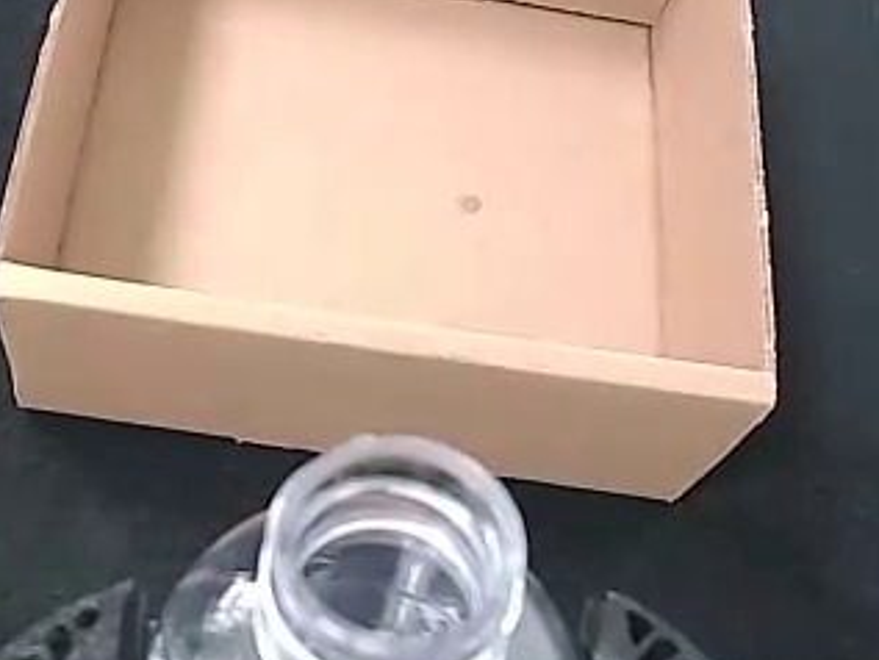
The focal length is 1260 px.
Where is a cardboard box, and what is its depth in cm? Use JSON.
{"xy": [361, 361], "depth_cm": 23.5}
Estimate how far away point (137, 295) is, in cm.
23.1
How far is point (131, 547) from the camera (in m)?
0.268
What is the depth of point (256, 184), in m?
0.307
